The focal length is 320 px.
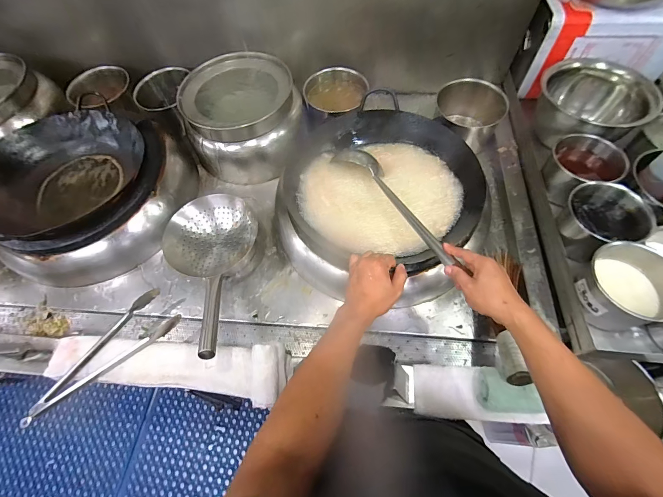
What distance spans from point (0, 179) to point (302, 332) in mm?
920

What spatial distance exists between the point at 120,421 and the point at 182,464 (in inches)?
14.49

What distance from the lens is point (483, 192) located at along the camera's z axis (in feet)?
2.443

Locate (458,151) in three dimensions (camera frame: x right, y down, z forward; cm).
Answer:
(30.4, -23.3, 76.5)

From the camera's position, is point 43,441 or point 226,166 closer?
point 226,166

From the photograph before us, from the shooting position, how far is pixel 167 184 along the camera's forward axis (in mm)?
891

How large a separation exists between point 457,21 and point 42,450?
230.1cm

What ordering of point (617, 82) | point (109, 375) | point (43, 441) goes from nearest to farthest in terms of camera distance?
1. point (109, 375)
2. point (617, 82)
3. point (43, 441)

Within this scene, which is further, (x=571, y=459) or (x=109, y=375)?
(x=109, y=375)

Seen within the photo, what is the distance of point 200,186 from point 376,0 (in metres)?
0.780

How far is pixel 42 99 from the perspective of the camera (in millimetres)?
1068

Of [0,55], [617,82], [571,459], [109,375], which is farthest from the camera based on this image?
[0,55]

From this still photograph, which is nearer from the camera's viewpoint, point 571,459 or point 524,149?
point 571,459

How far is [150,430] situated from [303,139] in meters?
1.408

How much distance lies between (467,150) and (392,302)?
0.456 meters

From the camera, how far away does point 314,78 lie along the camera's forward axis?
39.45 inches

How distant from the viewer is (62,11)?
43.47 inches

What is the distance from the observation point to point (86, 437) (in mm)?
1424

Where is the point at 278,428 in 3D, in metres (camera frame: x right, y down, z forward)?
(-0.060, 0.203, 0.360)

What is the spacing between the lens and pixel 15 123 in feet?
3.421

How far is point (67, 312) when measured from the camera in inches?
33.16

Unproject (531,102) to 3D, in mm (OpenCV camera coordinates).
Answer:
(604, -443, 969)

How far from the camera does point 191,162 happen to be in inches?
40.93
